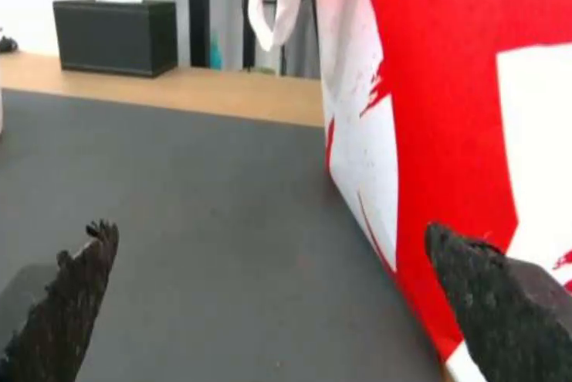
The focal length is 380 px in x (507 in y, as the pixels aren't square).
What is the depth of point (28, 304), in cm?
8.6
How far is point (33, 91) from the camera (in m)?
0.612
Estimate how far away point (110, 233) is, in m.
0.126
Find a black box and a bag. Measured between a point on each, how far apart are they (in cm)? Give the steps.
Black box: at (122, 38), depth ≈ 69.9 cm
Bag: at (466, 67), depth ≈ 14.5 cm
Offset across the image ≈ 38.7 cm
Depth offset = 69.9 - 14.5 = 55.4 cm
Straight-line distance = sqrt(offset across the image^2 + depth offset^2) = sqrt(38.7^2 + 55.4^2) = 67.6 cm
